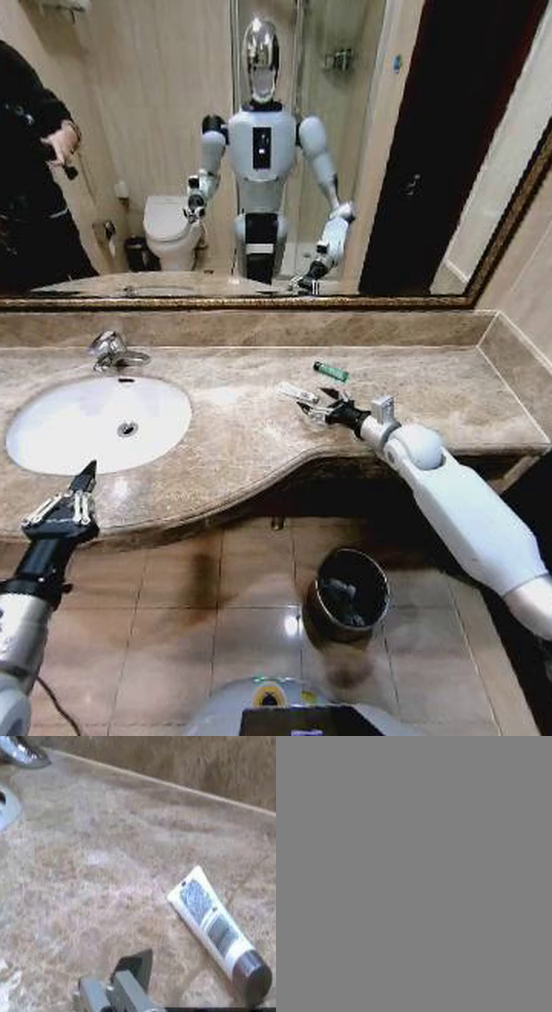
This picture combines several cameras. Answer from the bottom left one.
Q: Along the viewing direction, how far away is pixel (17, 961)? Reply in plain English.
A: 27.4 centimetres or so.
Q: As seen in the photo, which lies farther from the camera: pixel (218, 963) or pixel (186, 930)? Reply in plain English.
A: Pixel (186, 930).
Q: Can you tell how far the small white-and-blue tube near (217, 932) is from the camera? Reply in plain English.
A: Roughly 24.4 centimetres.
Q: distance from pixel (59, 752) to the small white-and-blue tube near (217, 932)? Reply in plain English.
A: 53.5 centimetres
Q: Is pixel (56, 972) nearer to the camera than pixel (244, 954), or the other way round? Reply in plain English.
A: That's pixel (244, 954).
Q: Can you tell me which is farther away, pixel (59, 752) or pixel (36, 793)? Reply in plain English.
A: Pixel (59, 752) lies farther out.
